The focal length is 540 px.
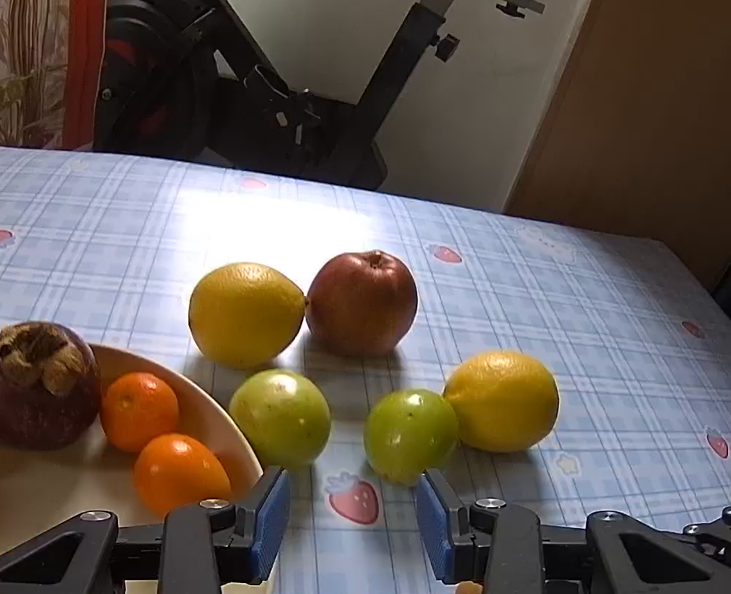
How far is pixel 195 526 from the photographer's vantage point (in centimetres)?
8.8

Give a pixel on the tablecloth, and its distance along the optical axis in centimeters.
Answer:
(616, 324), 43.1 centimeters

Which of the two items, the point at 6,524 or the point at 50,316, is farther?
the point at 50,316

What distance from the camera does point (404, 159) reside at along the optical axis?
1.333m

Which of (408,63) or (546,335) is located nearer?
(546,335)

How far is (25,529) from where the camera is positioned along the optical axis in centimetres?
18.0

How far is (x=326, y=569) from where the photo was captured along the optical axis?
0.695 feet

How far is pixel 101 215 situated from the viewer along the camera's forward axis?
14.77 inches

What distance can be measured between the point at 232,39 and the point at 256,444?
1.000m

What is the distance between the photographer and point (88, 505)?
198mm

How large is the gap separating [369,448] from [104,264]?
0.716 ft

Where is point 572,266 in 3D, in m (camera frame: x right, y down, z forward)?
(0.199, -0.032, 0.494)

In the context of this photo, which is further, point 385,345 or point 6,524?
point 385,345

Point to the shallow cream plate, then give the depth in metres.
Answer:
(0, 513), 0.180 metres

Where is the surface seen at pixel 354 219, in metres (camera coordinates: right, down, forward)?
(-0.009, -0.066, 0.457)

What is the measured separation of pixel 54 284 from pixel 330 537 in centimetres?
23.2

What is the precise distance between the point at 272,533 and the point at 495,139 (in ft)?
4.158

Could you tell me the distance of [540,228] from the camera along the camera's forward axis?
0.552 m

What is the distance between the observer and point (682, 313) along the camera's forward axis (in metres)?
0.491
